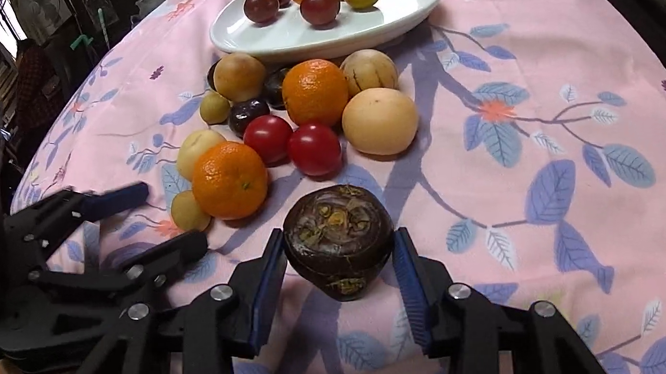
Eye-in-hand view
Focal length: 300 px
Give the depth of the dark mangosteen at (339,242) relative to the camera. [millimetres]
Its depth is about 107 mm.
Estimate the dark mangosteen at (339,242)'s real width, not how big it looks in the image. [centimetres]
4.4 cm or so.
